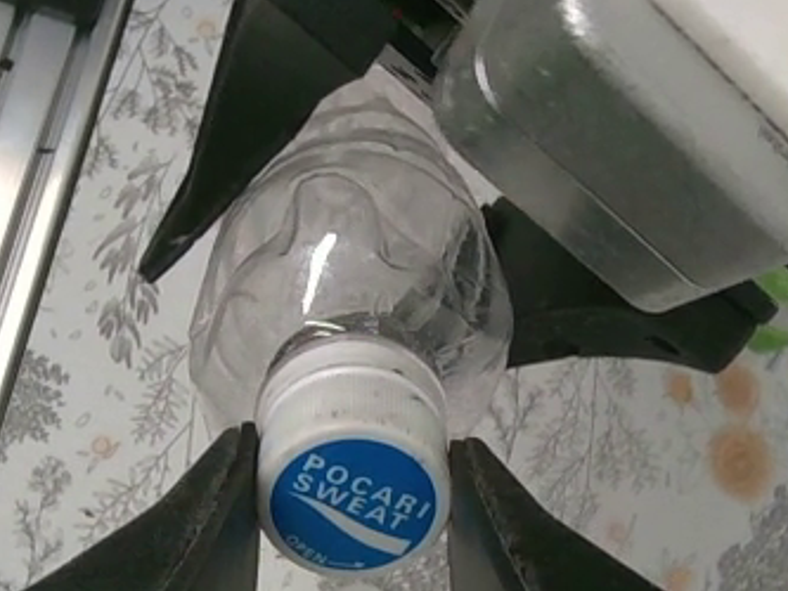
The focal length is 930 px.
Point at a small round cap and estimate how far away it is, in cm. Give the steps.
Pixel: (351, 417)
Edge pixels: (349, 334), (355, 568)
Span in the image = √((355 - 349)² + (568 - 334)²) = 234 px
True span ≈ 3.6 cm
Depth = focal length × true span / span in the image = 930 × 3.6 / 234 = 14.3 cm
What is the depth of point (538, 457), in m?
0.483
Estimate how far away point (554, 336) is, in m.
0.201
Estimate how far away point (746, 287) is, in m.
0.166
